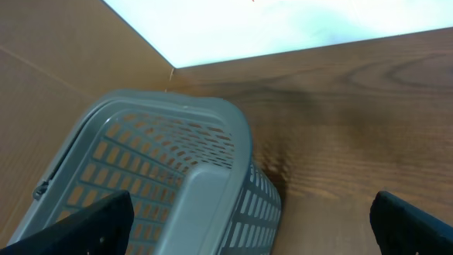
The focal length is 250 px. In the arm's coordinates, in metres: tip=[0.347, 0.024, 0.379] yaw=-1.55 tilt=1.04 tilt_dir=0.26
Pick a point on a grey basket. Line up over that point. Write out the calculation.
Grey basket: at (157, 145)
Spot straight below the gripper: (340, 250)
Gap right in the image ≈ -0.285 m
Gap up in the image ≈ 0.173 m
Image right, in the arm's axes = (cos(yaw), sin(yaw)) = (cos(-1.55), sin(-1.55)) = (0.021, -1.000)
Image up, in the arm's axes = (-sin(yaw), cos(yaw)) = (1.000, 0.021)
Move = gap right × image right + gap up × image up = -0.285 × (0.021, -1.000) + 0.173 × (1.000, 0.021) = (0.167, 0.289) m
Target = tip + move = (0.347, 0.024) + (0.167, 0.289) = (0.514, 0.313) m
Length of the move = √(0.167² + 0.289²) = 0.334 m
Lined up before the move (within 0.02 m)? 0.334 ≥ 0.02, so no
